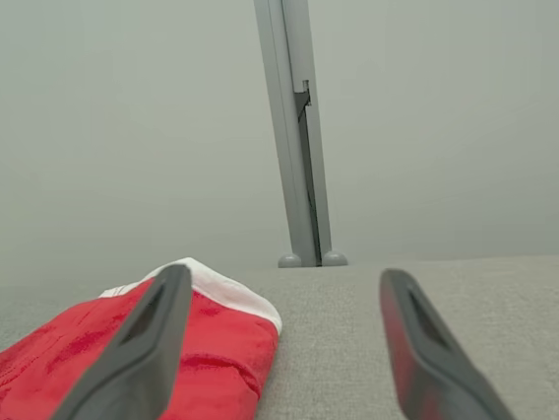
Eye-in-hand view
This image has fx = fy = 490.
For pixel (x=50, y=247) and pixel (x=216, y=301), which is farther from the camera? pixel (x=50, y=247)
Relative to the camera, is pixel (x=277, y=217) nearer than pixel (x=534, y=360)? nope
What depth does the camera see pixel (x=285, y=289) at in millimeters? approx. 412 mm
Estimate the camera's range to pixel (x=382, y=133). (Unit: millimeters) approx. 665 mm
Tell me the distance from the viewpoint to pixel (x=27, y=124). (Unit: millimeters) approx. 756 mm
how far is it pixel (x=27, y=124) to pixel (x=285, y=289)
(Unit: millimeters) approx. 559 mm
